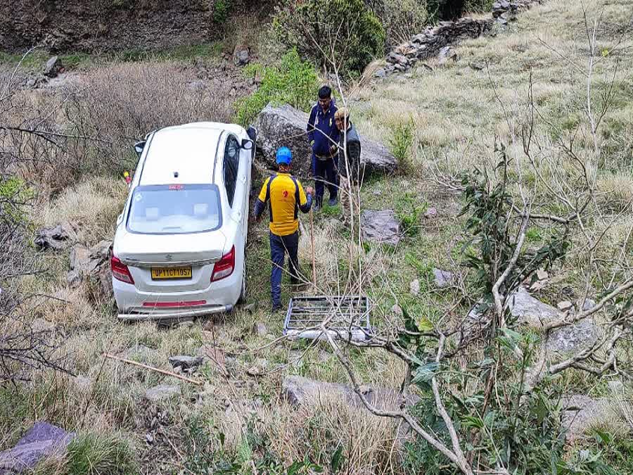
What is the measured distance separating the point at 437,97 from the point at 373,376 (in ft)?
33.3

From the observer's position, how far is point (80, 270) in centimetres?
745

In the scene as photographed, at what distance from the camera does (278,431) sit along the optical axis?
11.3ft

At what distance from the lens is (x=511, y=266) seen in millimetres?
2933

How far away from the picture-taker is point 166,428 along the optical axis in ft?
14.3

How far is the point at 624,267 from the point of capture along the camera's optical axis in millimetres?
3234

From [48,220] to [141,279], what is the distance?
351cm

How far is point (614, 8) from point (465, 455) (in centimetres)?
2085

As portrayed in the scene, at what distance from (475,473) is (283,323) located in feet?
13.6

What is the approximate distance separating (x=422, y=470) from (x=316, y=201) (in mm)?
6124

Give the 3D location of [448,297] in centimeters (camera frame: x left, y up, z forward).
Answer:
(-136, -62, 599)

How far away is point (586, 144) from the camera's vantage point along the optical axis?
918 centimetres

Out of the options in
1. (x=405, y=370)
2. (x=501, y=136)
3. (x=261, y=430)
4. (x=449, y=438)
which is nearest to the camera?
(x=449, y=438)

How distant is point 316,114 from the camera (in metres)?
8.59

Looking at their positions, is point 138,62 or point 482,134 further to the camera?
point 138,62

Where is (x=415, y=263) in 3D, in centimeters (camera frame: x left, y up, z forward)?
(-121, -32, 709)

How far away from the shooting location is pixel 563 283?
634 cm

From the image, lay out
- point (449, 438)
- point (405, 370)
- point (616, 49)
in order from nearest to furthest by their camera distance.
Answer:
1. point (449, 438)
2. point (405, 370)
3. point (616, 49)

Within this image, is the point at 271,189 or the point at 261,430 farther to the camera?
the point at 271,189

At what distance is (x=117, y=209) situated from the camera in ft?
30.2

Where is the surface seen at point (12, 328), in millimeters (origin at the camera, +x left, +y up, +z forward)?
(2748, -826, 5003)

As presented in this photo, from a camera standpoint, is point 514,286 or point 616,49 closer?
point 514,286

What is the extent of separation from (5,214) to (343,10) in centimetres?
1327
